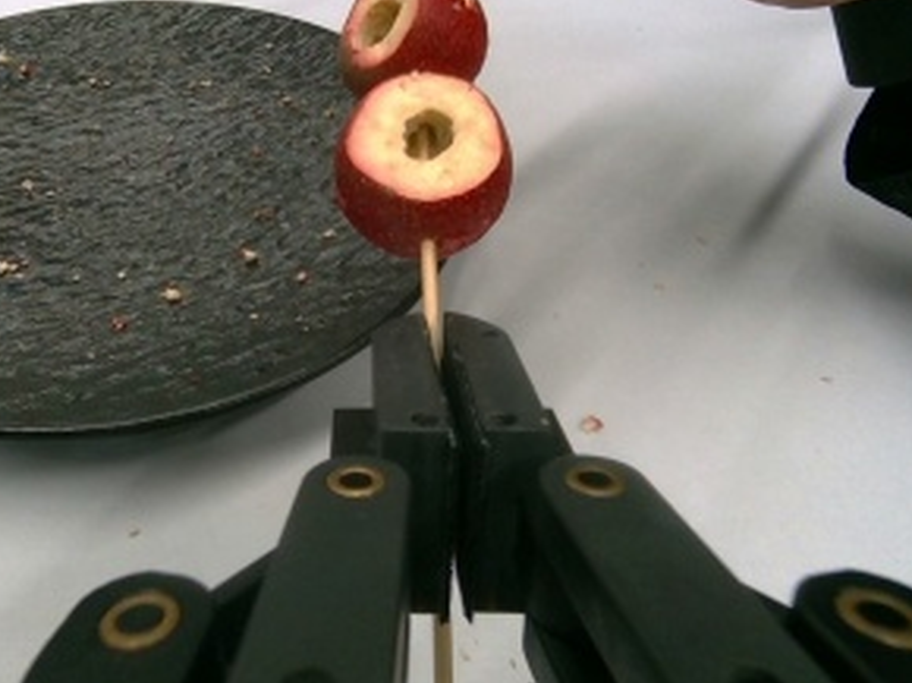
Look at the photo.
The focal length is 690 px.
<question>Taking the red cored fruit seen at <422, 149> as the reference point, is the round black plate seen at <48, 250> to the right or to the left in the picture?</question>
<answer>left</answer>
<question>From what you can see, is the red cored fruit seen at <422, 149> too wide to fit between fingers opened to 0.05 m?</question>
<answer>Nope.</answer>
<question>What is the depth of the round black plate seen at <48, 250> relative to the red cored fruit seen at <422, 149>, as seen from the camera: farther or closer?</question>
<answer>farther</answer>
